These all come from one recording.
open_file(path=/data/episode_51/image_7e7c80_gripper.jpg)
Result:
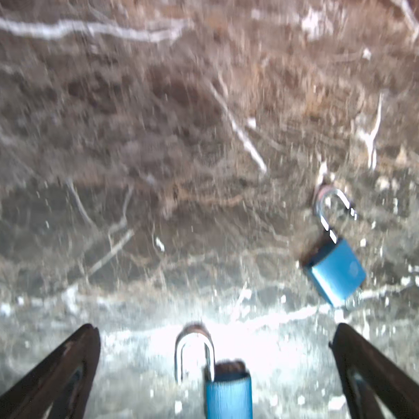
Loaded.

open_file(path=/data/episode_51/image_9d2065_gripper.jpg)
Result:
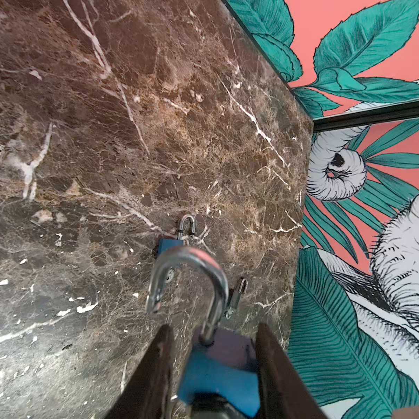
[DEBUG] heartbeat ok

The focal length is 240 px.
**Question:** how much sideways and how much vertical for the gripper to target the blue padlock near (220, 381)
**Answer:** right: 0.3 cm and down: 1.6 cm

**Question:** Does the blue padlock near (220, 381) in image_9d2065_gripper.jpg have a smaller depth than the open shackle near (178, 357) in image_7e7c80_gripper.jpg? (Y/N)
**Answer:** Y

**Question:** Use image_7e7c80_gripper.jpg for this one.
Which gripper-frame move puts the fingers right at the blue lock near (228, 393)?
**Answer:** right: 1.2 cm, down: 11.9 cm and forward: 4.0 cm

